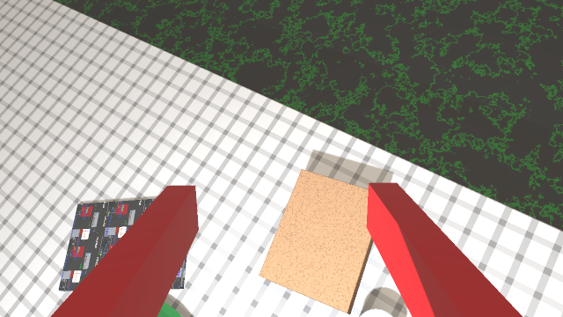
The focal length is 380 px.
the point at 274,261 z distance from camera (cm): 43.0
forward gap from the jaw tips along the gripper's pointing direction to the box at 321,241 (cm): 23.7
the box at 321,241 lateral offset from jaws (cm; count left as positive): -4.5
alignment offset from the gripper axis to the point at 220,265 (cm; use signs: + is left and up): [8.3, -21.1]
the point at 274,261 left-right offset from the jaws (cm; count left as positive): 0.8
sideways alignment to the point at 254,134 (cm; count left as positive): 4.1
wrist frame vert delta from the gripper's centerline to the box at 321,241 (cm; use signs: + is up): -13.8
